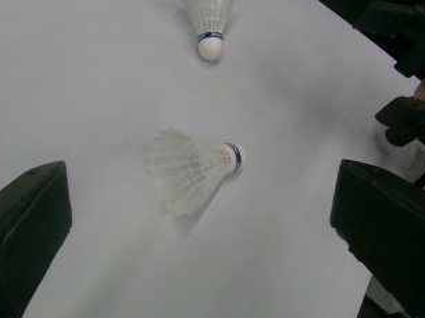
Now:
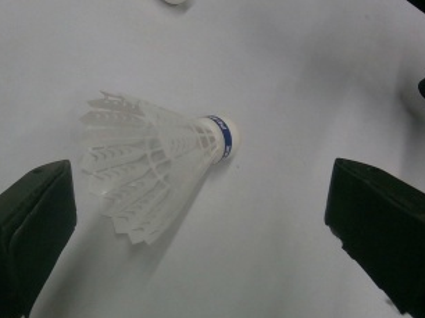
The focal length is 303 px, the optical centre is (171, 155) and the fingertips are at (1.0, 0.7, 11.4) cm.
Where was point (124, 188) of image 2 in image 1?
[172, 184]
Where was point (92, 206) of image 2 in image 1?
[153, 193]
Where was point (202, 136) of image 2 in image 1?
[222, 156]
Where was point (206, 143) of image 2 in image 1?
[225, 161]
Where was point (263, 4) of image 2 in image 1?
[275, 61]
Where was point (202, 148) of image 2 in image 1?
[222, 163]
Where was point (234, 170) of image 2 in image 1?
[242, 178]
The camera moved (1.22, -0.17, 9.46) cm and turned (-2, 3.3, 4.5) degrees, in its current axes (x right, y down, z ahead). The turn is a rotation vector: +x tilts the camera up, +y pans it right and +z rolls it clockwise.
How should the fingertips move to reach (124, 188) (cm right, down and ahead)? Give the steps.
Same point in image 1: (172, 184)
Lens distortion: small
Corrected for the turn = (172, 184) rotated by (2, -3.3, -4.5) degrees = (156, 174)
Shift in x = 156 - 124 = 32 px
Pixels from centre = 156 - 171 = -15 px
Depth = (focal length * move right - pixels from centre * move ahead) / shift = (303 * 1.22 - (-15) * 9.46) / 32 = (369.66 - (-141.9)) / 32 = 511.56 / 32 = 16.0 cm
Right of the camera = (x - centre x) * depth / focal length = (124 - 171) * 16.0 / 303 = -2.5 cm
Down from the camera = (y - centre y) * depth / focal length = (188 - 155) * 16.0 / 303 = 1.7 cm
Offset = (right, down, depth) - fingertips = (-2.5, 1.7, 16.0) - (1.0, 0.7, 11.4) = (-3.5, 1.0, 4.6) cm
Would closing now pinch that exact spot? no
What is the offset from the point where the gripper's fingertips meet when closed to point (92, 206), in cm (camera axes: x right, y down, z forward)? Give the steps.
Same point in image 1: (153, 193)
Lens distortion: small
Corrected for the turn = (153, 193) rotated by (2, -3.3, -4.5) degrees = (138, 184)
Shift in x = 138 - 92 = 46 px
Pixels from centre = 138 - 171 = -33 px
Depth = (focal length * move right - pixels from centre * move ahead) / shift = (303 * 1.22 - (-33) * 9.46) / 46 = (369.66 - (-312.18)) / 46 = 681.84 / 46 = 14.8 cm
Right of the camera = (x - centre x) * depth / focal length = (92 - 171) * 14.8 / 303 = -3.9 cm
Down from the camera = (y - centre y) * depth / focal length = (206 - 155) * 14.8 / 303 = 2.5 cm
Offset = (right, down, depth) - fingertips = (-3.9, 2.5, 14.8) - (1.0, 0.7, 11.4) = (-4.9, 1.8, 3.4) cm
Would closing now pinch that exact spot? no
